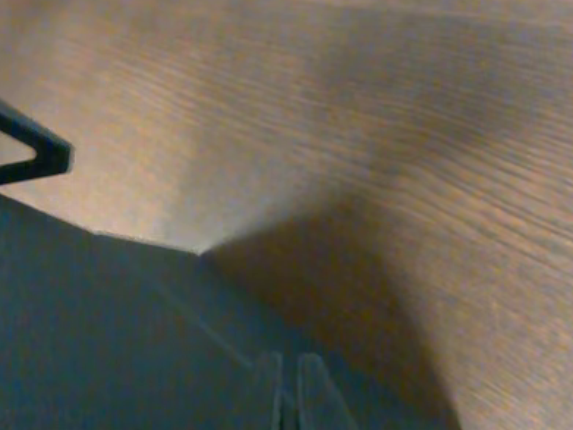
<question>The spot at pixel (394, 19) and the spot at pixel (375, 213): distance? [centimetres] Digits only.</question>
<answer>11.4</answer>
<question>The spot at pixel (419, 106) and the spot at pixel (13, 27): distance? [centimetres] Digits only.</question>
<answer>61.1</answer>
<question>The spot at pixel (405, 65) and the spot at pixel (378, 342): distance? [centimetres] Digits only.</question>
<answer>15.1</answer>
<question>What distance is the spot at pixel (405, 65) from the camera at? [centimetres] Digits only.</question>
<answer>26.3</answer>
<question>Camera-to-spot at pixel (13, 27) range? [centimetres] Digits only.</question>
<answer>63.1</answer>
